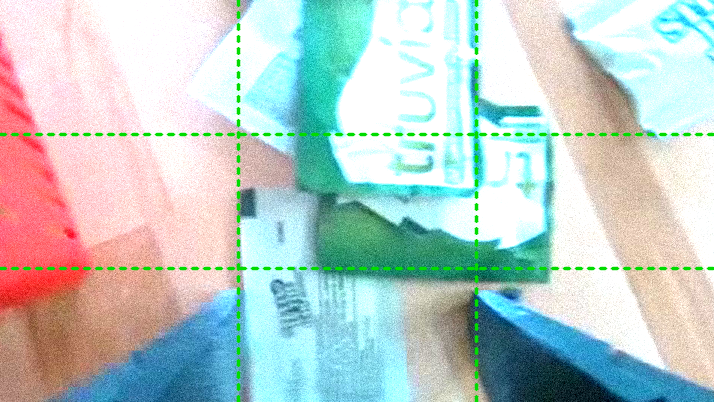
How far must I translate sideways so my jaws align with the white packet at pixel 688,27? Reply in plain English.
The arm's lateral step to align the jaws with the white packet at pixel 688,27 is 0.064 m to the right.
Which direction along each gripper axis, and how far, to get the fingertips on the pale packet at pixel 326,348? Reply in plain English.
In the end effector's own frame, reaching the pale packet at pixel 326,348 takes a move of 0.009 m to the left, 0.004 m down and 0.010 m back.
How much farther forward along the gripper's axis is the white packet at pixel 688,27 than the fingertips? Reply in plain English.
For the fingertips to be even with the white packet at pixel 688,27, the arm must advance 0.009 m.
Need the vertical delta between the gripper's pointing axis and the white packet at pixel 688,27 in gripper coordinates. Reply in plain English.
Relative to where the jaws point in the wrist view, the white packet at pixel 688,27 is 0.059 m up.
